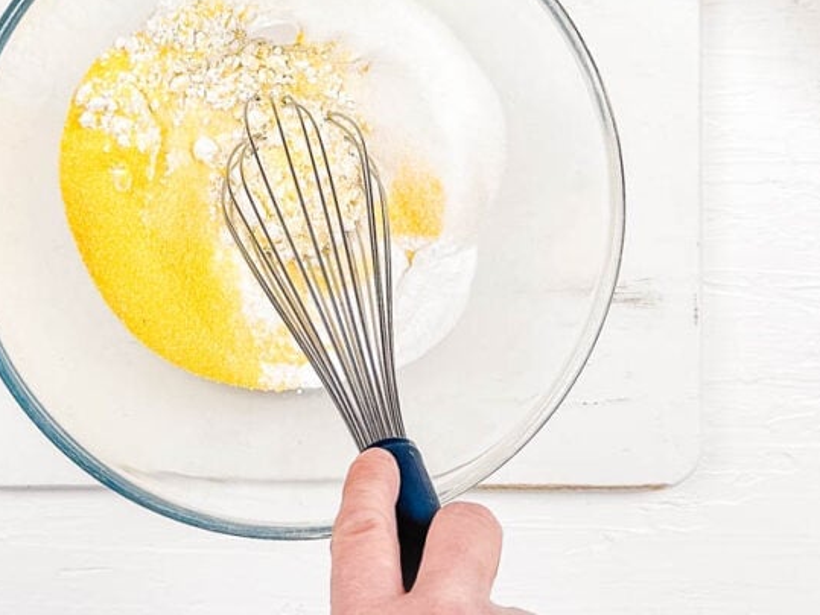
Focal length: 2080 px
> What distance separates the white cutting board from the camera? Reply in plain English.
Estimated at 794 millimeters.
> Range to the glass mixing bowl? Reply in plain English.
About 771 millimeters from the camera.
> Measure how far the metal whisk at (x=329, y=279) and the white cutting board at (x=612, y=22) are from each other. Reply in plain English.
~155 millimeters
